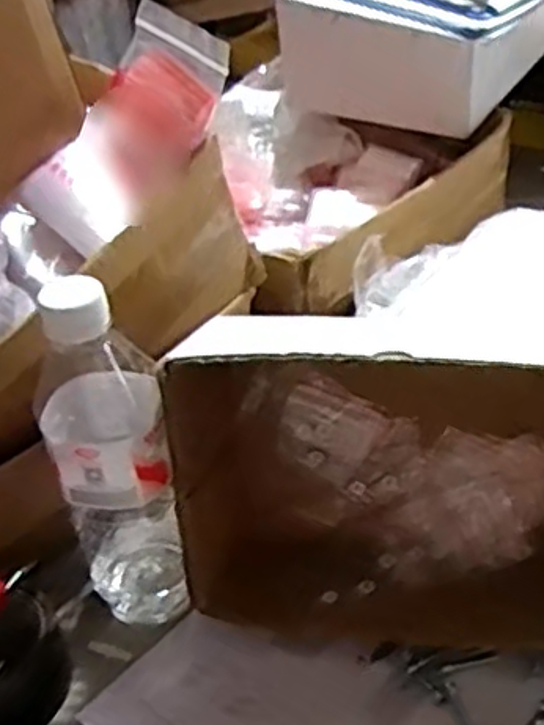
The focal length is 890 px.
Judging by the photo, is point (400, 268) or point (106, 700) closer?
point (106, 700)

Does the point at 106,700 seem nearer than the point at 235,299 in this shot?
Yes

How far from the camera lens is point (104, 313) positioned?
45.4 cm

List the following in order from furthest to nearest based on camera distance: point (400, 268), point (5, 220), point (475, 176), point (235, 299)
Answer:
point (475, 176) → point (400, 268) → point (235, 299) → point (5, 220)

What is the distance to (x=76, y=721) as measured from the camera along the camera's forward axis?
504mm

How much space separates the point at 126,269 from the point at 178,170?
0.068 metres

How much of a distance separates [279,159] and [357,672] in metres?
0.538

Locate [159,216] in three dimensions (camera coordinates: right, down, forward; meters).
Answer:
(-0.066, -0.085, 0.545)

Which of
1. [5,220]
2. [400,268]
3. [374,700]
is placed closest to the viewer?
[374,700]

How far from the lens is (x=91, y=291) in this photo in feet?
1.482

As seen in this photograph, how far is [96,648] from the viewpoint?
54.3cm

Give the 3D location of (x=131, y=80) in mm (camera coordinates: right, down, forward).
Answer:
(-87, -173, 588)

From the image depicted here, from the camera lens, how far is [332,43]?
0.853m

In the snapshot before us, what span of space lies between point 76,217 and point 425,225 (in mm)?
329

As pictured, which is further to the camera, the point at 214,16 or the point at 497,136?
the point at 214,16

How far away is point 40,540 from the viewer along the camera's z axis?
22.66 inches

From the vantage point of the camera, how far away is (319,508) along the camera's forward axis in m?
0.578

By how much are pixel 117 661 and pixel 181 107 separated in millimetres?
334

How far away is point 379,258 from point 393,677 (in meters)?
0.342

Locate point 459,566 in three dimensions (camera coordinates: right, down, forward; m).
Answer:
(0.121, 0.131, 0.552)

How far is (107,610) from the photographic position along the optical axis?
574 mm

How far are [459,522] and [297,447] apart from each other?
115 mm

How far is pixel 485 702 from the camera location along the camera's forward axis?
0.481 metres
